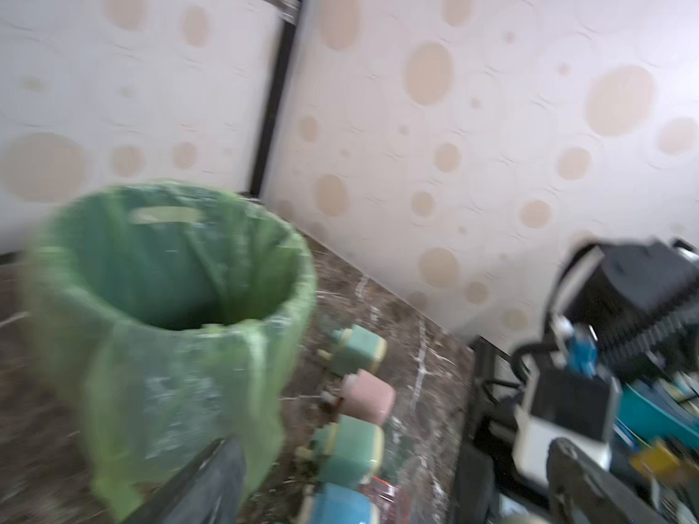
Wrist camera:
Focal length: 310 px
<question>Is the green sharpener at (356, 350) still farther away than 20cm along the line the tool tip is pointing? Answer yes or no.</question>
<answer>yes</answer>
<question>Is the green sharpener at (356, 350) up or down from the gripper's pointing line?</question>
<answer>down</answer>
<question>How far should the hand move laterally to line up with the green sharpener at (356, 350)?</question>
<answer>5.7cm to the left</answer>
